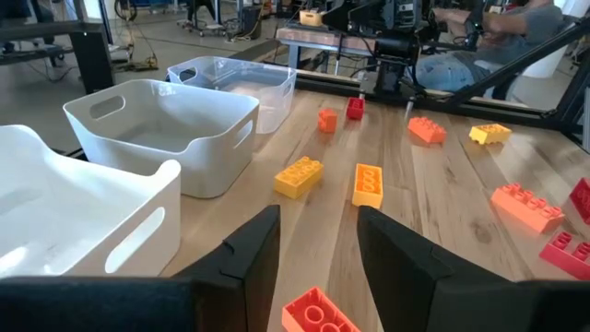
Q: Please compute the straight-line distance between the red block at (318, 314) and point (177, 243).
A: around 0.139 m
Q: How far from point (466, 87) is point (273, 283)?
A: around 0.682 m
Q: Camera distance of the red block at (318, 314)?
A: around 0.203 m
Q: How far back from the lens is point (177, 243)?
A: around 0.263 m
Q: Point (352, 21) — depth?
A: around 0.541 m
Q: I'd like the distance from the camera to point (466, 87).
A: around 0.627 m
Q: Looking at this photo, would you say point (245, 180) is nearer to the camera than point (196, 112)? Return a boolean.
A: true
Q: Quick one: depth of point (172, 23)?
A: around 4.295 m
